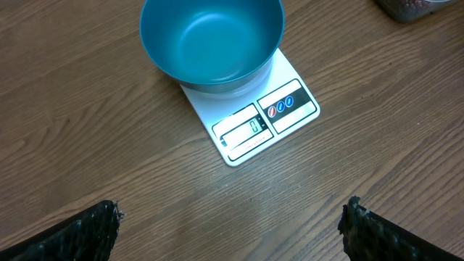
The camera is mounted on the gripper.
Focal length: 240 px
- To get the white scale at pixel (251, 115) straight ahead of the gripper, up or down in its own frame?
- down
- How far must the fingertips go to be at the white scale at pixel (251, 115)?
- around 237 mm
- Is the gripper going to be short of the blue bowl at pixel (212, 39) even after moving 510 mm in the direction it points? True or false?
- false
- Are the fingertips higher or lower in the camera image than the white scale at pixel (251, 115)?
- lower
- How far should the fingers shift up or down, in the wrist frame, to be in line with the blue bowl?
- 42 mm up
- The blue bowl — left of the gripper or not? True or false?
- true
